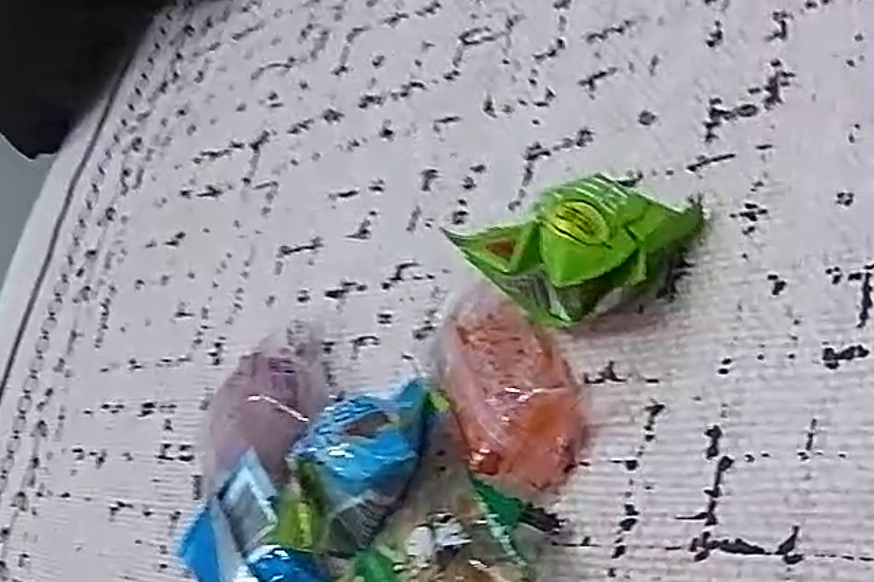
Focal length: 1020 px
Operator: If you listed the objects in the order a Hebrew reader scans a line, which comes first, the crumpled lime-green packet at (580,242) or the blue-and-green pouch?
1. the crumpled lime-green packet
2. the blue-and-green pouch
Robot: 1
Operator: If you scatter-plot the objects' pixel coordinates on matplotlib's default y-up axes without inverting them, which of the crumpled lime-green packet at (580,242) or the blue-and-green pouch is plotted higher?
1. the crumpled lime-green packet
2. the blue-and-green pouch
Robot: 2
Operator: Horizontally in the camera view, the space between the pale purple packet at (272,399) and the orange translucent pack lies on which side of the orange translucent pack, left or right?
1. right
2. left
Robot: 2
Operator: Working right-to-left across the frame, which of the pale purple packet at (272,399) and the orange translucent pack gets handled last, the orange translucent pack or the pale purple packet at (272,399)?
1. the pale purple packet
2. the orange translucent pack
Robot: 1
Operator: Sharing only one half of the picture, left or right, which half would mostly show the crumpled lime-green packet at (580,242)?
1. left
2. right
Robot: 2
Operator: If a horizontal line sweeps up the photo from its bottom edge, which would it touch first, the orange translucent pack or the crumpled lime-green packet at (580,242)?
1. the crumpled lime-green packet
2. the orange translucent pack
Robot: 2
